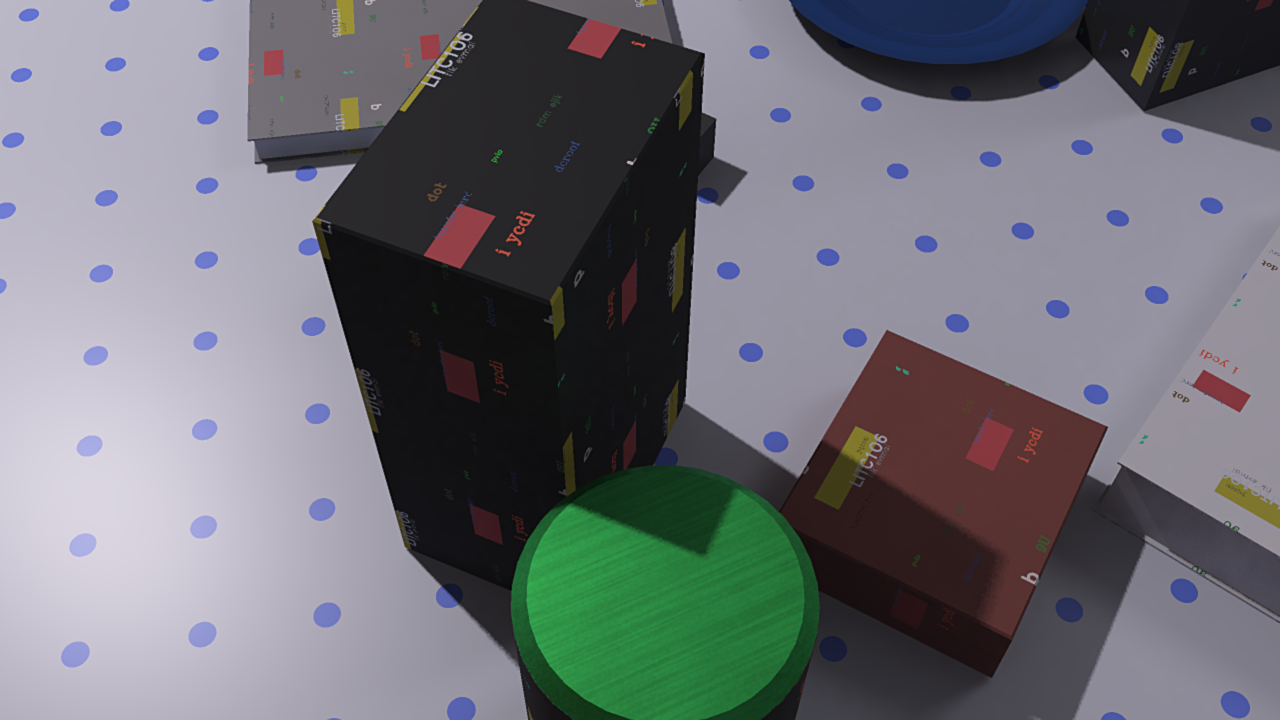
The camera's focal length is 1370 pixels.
- the box seen at (520, 273) vs the point at (711, 384), which is further away
- The point at (711, 384)
- How far is the point at (653, 46) from me, looking through this camera?
- 14.1 in
- From where the camera stands, is the point at (605, 630) or the point at (1176, 685) closer?
- The point at (605, 630)
